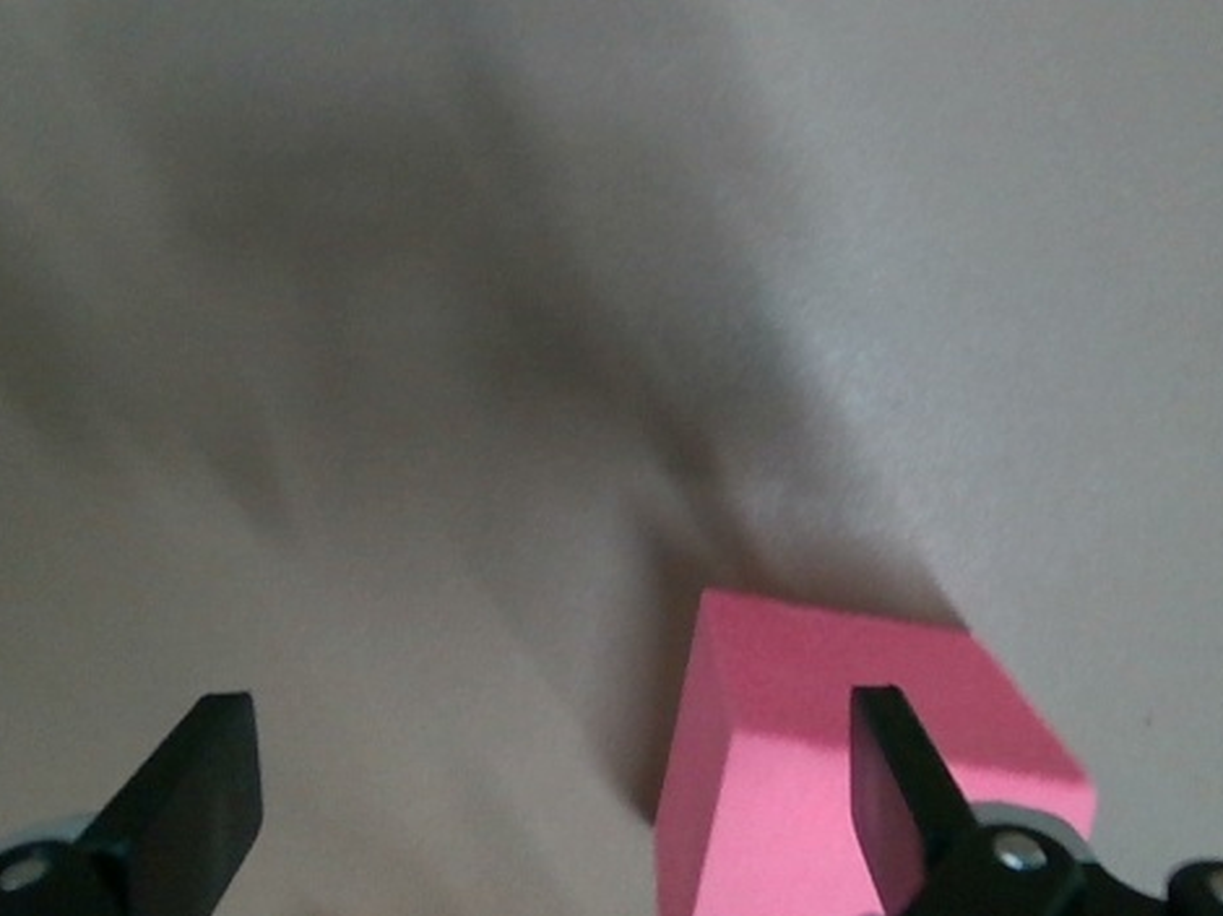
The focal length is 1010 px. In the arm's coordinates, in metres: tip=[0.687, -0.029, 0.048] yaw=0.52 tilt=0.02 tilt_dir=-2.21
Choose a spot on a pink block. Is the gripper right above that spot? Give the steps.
Pink block: pixel (763, 875)
Going straight down, the gripper lands at: (574, 587)
Error right in the image ≈ 0.033 m
Error up in the image ≈ -0.026 m
Image right, in the arm's axes = (cos(yaw), sin(yaw)) = (cos(0.52), sin(0.52)) = (0.868, 0.497)
Image up, in the arm's axes = (-sin(yaw), cos(yaw)) = (-0.497, 0.868)
Move = error right · image right + error up · image up = 0.033 · (0.868, 0.497) + (-0.026) · (-0.497, 0.868) = (0.042, -0.006) m
Goal = tip + move = (0.687, -0.029) + (0.042, -0.006) = (0.729, -0.035) m
Length of the move = √(0.042² + (-0.006)²) = 0.042 m
Lined up (within 0.02 m)? 0.042 ≥ 0.02, so no
